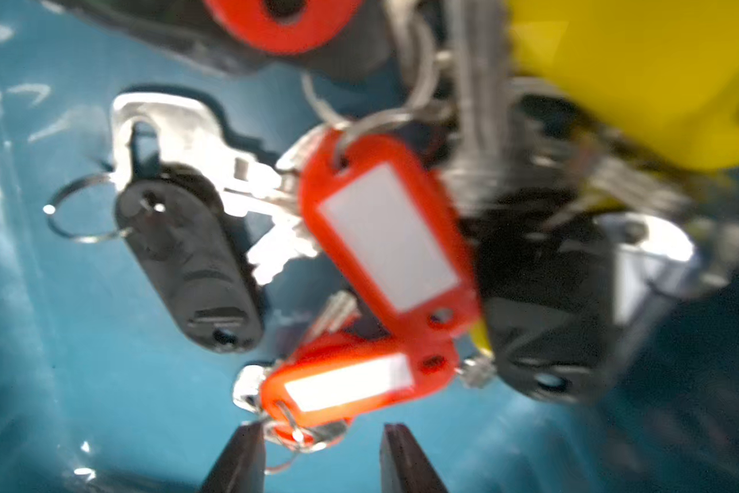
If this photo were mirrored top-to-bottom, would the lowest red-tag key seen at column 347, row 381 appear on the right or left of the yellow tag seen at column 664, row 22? left
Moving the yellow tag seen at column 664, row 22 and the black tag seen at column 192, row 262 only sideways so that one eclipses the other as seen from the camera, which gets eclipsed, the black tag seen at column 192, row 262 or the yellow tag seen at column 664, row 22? the black tag
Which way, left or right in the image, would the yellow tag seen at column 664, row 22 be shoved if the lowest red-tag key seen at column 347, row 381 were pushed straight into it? right
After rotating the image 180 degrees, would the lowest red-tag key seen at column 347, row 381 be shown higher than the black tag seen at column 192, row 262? yes
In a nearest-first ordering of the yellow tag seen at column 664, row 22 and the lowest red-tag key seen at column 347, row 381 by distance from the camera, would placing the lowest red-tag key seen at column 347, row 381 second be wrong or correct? correct
